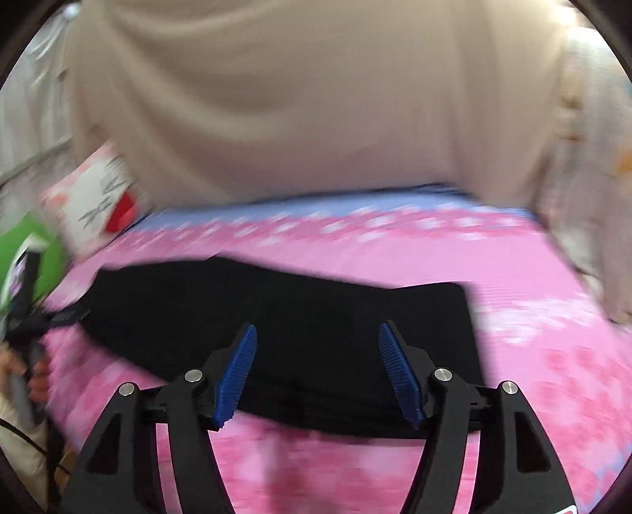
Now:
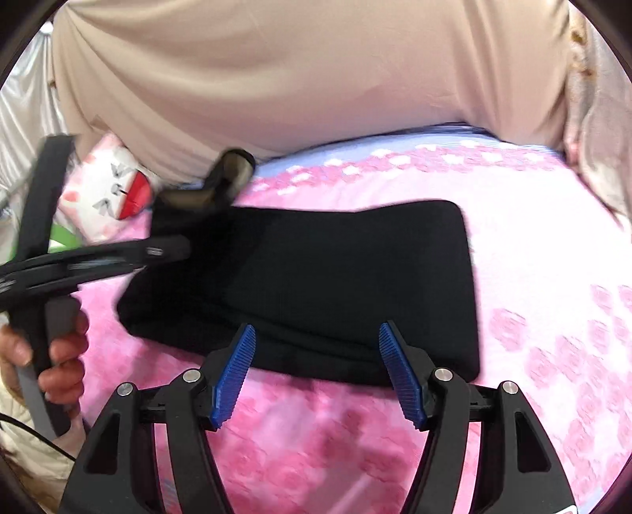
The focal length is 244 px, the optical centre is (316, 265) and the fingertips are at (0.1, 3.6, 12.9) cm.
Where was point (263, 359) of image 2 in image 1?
[251, 400]
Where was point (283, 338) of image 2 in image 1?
[274, 376]
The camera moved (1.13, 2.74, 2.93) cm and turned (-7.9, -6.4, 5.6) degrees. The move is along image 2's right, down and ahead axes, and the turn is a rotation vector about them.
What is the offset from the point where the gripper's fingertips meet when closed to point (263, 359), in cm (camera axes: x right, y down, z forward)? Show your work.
In image 1: (251, 400)
Lens distortion: too large to triangulate
Depth: about 17.4 cm
Right of the camera: about -4.0 cm
Down from the camera: about 7.2 cm
Offset = (right, down, depth) - fingertips = (-4.0, 7.2, 17.4) - (0.1, 3.6, 12.9) = (-4.1, 3.6, 4.5) cm
Would closing now pinch that exact spot? no
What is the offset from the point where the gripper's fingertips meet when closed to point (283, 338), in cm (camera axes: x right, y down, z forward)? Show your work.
In image 1: (274, 376)
Lens distortion: too large to triangulate
Depth: about 17.6 cm
Right of the camera = (x - centre x) * depth / focal length = (283 - 316) * 17.6 / 244 = -2.4 cm
Down from the camera = (y - centre y) * depth / focal length = (338 - 265) * 17.6 / 244 = 5.3 cm
Offset = (right, down, depth) - fingertips = (-2.4, 5.3, 17.6) - (0.1, 3.6, 12.9) = (-2.5, 1.7, 4.7) cm
Would closing now pinch that exact spot? no
